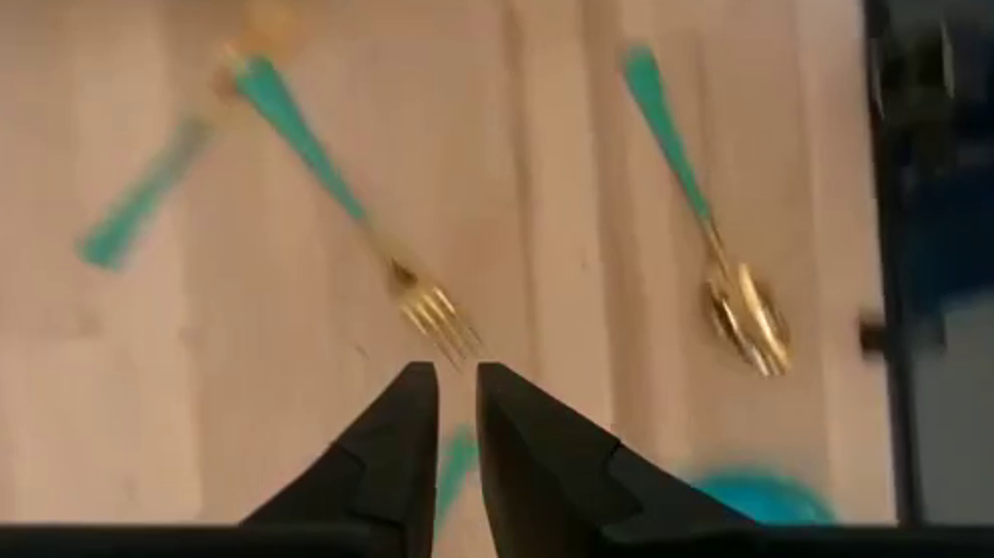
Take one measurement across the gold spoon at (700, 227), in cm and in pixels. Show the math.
True size ≈ 20.6 cm
Endpoints: (625, 72), (773, 375)
Apparent size = √((773 − 625)² + (375 − 72)²) = 337 px
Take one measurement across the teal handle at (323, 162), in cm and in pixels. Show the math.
True size ≈ 10.3 cm
Endpoints: (245, 64), (366, 215)
Apparent size = √((366 − 245)² + (215 − 64)²) = 193 px
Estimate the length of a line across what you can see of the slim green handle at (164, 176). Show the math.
True size ≈ 9.5 cm
Endpoints: (91, 262), (209, 125)
Apparent size = √((209 − 91)² + (262 − 125)²) = 181 px
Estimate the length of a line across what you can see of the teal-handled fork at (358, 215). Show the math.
True size ≈ 21.0 cm
Endpoints: (235, 53), (467, 359)
Apparent size = √((467 − 235)² + (359 − 53)²) = 384 px
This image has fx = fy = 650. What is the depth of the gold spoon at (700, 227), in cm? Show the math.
Depth = focal length × true size / apparent size = 650 × 20.6 / 337 = 39.7 cm
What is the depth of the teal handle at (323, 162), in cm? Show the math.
Depth = focal length × true size / apparent size = 650 × 10.3 / 193 = 34.7 cm
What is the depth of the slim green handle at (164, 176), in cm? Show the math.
Depth = focal length × true size / apparent size = 650 × 9.5 / 181 = 34.1 cm
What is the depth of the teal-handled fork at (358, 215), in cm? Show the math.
Depth = focal length × true size / apparent size = 650 × 21.0 / 384 = 35.5 cm
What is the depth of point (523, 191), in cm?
37.5
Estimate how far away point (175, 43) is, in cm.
34.5
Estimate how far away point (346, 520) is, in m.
0.06
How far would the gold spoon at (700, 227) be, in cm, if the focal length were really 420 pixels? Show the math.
Depth = focal length × true size / apparent size = 420 × 20.6 / 337 = 25.7 cm
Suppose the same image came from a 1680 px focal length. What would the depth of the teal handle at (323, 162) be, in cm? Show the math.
Depth = focal length × true size / apparent size = 1680 × 10.3 / 193 = 89.7 cm
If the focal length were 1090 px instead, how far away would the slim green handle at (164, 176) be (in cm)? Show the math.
Depth = focal length × true size / apparent size = 1090 × 9.5 / 181 = 57.2 cm
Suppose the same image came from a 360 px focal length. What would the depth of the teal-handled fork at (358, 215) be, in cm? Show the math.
Depth = focal length × true size / apparent size = 360 × 21.0 / 384 = 19.7 cm
